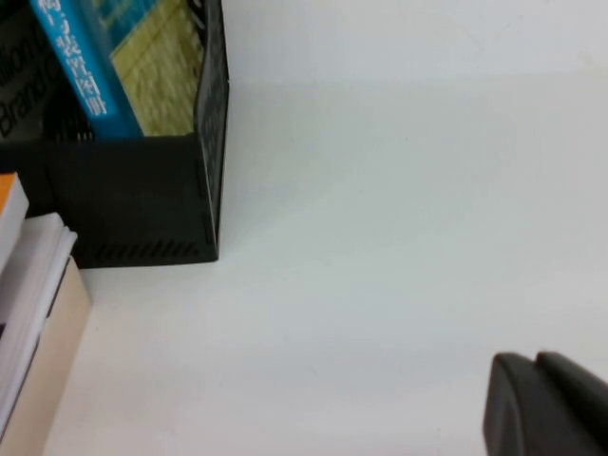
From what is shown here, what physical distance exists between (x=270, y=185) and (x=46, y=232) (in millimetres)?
168

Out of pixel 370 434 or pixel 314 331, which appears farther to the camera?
pixel 314 331

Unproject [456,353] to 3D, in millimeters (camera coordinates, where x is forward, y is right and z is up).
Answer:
(308, 82, -60)

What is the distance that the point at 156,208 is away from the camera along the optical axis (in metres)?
0.336

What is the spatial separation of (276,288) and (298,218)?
0.070 m

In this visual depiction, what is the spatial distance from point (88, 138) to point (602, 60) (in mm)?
480

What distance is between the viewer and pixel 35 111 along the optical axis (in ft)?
1.376

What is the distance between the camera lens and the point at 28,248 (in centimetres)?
29.9

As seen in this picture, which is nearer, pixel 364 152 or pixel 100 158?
pixel 100 158

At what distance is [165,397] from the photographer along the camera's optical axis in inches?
11.48

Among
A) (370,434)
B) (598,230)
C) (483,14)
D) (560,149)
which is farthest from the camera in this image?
(483,14)

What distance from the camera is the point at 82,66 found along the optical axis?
297mm

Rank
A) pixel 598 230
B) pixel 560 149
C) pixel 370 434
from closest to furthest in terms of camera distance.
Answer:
pixel 370 434, pixel 598 230, pixel 560 149

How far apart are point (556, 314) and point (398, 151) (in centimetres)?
18.8

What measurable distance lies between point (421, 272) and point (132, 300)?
17.5cm

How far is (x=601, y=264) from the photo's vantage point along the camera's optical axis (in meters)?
0.358

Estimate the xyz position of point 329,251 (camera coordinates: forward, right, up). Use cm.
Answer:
(37.3, 1.8, -0.7)

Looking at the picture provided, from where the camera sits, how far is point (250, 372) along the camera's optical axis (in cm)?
30.2

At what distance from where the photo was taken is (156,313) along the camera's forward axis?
334mm

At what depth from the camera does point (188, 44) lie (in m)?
0.453

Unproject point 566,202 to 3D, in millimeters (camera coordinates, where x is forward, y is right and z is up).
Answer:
(406, 185, 26)

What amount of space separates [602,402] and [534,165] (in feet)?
1.250

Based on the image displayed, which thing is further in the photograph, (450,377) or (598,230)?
(598,230)
